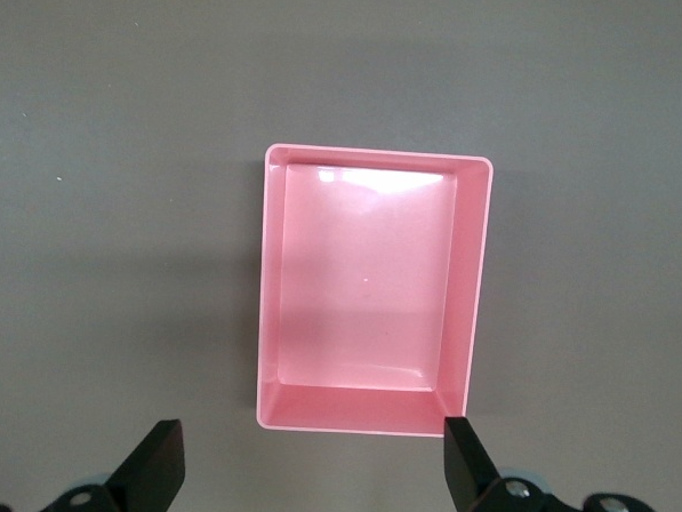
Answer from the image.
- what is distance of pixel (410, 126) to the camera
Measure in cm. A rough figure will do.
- Roughly 56 centimetres.
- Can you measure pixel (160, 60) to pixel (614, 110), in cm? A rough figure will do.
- Roughly 57 centimetres.
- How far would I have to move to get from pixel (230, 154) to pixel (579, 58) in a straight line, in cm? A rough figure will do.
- Roughly 45 centimetres.
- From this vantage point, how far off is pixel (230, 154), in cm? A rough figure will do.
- Roughly 56 centimetres.
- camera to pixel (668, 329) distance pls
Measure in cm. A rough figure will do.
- Roughly 59 centimetres.
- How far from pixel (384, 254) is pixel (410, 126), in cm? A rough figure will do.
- Roughly 16 centimetres.
